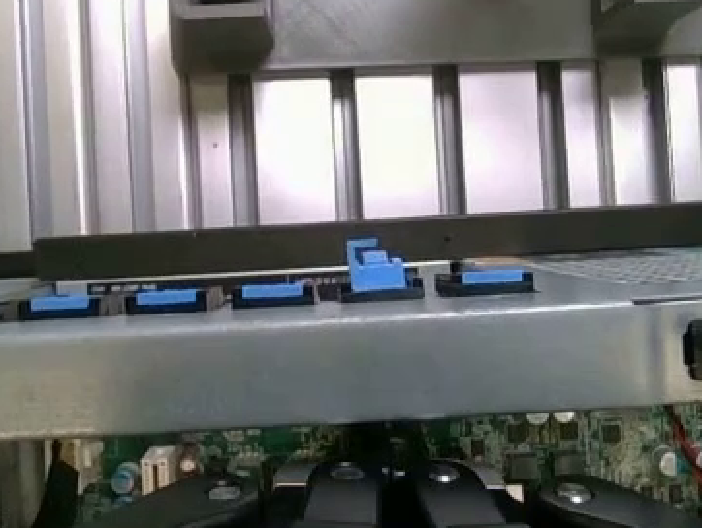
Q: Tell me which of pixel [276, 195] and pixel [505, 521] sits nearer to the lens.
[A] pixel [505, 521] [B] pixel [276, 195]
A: [A]
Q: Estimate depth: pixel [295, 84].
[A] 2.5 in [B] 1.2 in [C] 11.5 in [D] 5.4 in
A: [C]
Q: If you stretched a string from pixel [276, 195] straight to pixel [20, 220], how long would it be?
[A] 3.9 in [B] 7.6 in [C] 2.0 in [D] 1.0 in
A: [A]
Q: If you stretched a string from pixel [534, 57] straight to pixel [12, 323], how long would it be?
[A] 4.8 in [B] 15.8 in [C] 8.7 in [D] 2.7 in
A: [C]
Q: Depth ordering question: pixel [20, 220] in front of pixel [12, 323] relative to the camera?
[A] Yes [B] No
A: [B]
